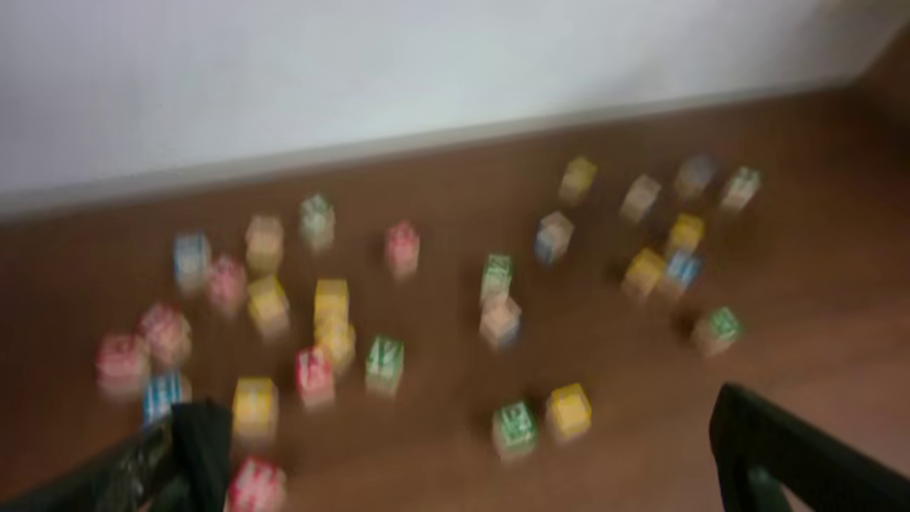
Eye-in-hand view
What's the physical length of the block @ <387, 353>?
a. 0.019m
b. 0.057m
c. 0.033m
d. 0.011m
b
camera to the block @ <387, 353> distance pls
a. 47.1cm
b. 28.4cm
a
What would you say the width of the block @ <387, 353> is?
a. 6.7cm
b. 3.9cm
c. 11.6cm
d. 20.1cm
b
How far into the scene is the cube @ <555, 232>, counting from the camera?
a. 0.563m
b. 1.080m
a
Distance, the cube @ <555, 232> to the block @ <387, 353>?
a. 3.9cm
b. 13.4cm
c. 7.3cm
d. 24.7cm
d
